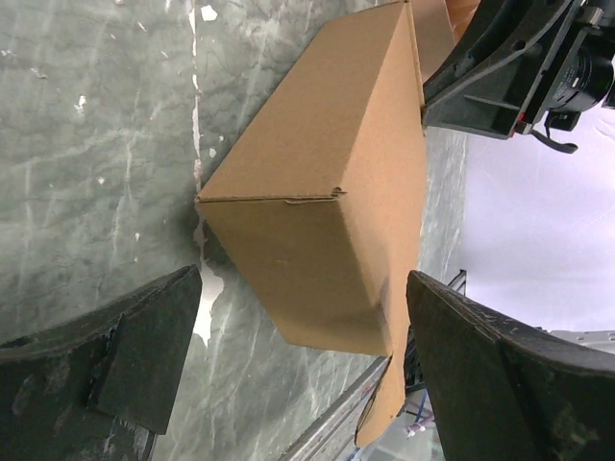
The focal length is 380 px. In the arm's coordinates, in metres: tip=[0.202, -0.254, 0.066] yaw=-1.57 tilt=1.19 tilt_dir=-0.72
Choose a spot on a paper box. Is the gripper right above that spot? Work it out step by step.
Paper box: pixel (312, 202)
Where the gripper would land: (309, 280)
Gap right in the picture ~ -0.025 m
Gap up in the picture ~ 0.032 m
Picture right, in the arm's axes = (cos(yaw), sin(yaw)) = (cos(-1.57), sin(-1.57)) = (0.001, -1.000)
Picture up, in the arm's axes = (-sin(yaw), cos(yaw)) = (1.000, 0.001)
Move = gap right * picture right + gap up * picture up = -0.025 * (0.001, -1.000) + 0.032 * (1.000, 0.001) = (0.032, 0.025) m
Target = tip + move = (0.202, -0.254) + (0.032, 0.025) = (0.234, -0.229) m
Distance to move = sqrt(0.032**2 + 0.025**2) = 0.041 m
Lined up (within 0.02 m)? 0.041 >= 0.02, so no
